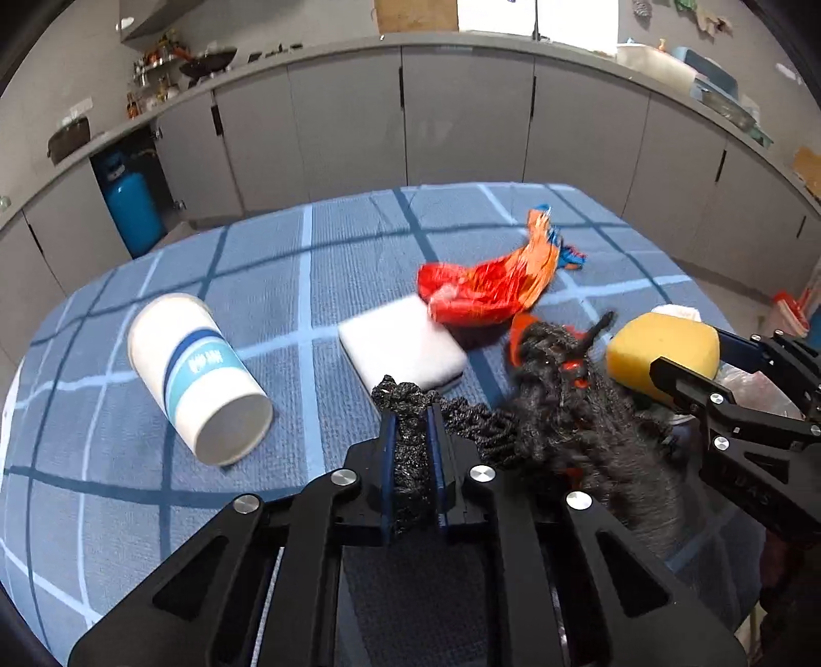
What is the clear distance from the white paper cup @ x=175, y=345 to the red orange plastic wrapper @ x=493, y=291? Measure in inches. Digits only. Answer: 3.8
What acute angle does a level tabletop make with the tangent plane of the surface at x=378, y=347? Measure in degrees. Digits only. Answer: 3
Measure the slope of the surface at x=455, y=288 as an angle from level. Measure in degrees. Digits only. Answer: 17
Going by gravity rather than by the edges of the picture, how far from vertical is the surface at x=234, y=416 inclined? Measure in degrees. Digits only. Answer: 3
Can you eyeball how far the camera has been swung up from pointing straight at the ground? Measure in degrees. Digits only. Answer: 41
